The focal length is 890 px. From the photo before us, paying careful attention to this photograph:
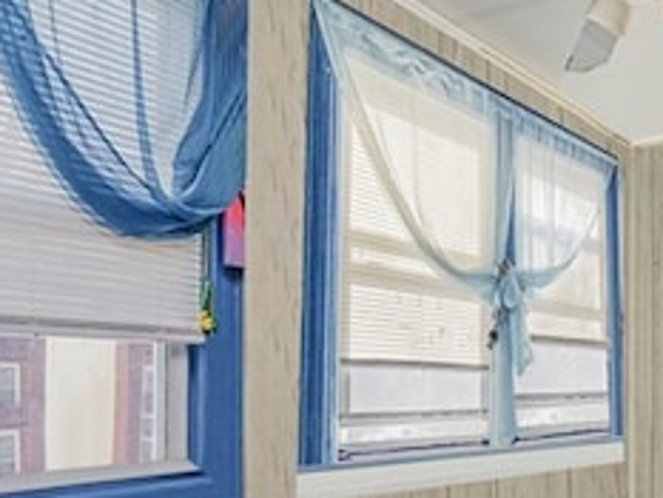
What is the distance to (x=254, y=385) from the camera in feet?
9.09

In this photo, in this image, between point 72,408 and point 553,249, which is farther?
point 553,249

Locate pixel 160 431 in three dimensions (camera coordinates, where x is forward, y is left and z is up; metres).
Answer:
(2.63, 0.49, -0.54)

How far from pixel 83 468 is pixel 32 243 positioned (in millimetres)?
605

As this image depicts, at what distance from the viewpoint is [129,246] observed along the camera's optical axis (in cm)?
251

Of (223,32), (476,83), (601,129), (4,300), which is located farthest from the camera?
(601,129)

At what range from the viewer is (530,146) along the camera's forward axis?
410 centimetres

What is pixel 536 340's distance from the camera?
4070 millimetres

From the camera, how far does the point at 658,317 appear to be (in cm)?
469

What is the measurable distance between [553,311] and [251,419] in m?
1.97

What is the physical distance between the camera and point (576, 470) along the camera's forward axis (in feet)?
13.6

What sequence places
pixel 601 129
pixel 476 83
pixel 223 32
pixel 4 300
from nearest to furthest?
pixel 4 300, pixel 223 32, pixel 476 83, pixel 601 129

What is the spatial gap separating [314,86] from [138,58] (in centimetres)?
72

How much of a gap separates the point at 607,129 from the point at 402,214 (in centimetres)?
192

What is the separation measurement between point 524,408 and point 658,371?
1161 mm

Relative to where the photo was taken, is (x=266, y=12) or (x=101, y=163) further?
(x=266, y=12)

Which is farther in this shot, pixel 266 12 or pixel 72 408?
pixel 266 12

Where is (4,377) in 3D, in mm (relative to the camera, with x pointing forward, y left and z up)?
(2316, 803, -331)

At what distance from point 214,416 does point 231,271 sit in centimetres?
44

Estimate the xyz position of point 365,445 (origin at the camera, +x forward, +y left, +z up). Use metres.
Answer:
(3.16, -0.13, -0.71)

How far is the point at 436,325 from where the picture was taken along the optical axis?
11.6ft

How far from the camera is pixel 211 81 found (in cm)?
271

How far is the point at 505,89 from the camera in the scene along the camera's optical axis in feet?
13.1
